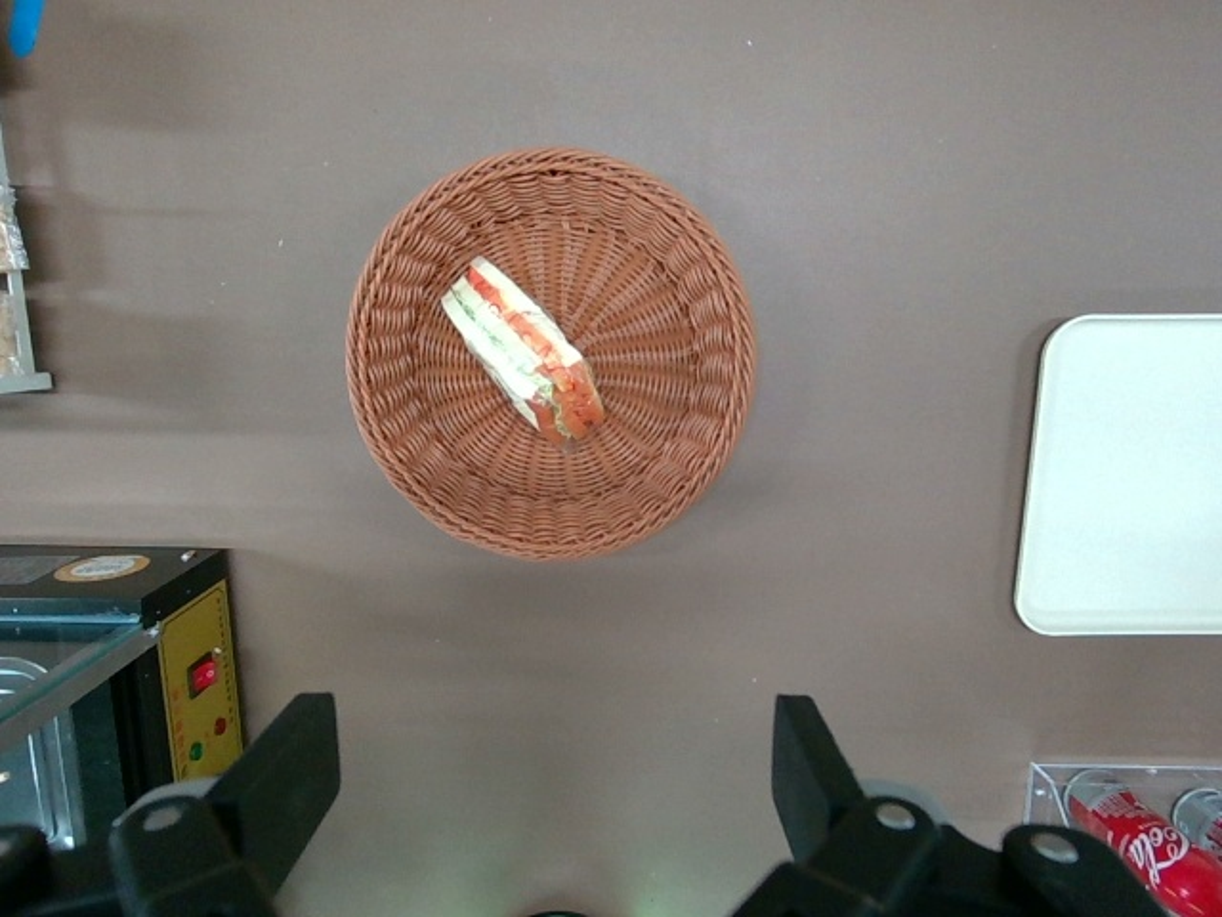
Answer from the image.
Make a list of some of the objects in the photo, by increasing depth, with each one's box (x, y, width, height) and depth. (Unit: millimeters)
1. wrapped sandwich: [441, 258, 164, 189], 479 mm
2. black and yellow oven: [0, 546, 244, 302], 498 mm
3. red soda can: [1065, 770, 157, 147], 554 mm
4. brown wicker basket: [348, 149, 406, 411], 558 mm
5. plastic wrapped food: [0, 294, 21, 82], 560 mm
6. white rack: [0, 130, 52, 264], 568 mm
7. white tray: [1016, 315, 206, 319], 608 mm

